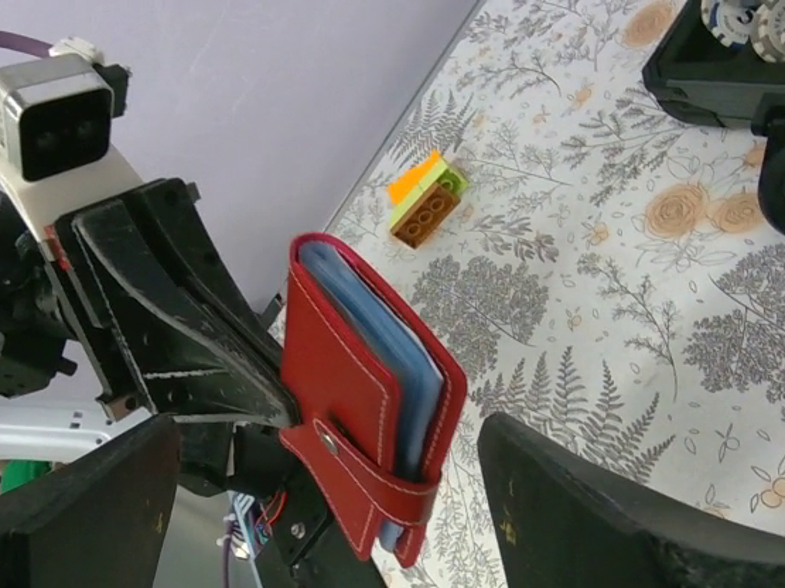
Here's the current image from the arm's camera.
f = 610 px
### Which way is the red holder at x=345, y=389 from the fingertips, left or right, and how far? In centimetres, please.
My estimate is 0.5 centimeters to the right.

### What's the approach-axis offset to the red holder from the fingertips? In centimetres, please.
I'd say 3.0 centimeters.

